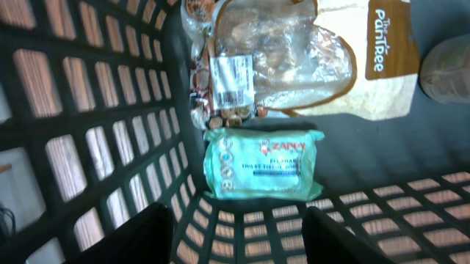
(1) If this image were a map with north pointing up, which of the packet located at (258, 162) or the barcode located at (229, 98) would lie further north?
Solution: the barcode
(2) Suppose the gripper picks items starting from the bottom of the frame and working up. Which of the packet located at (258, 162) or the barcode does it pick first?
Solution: the packet
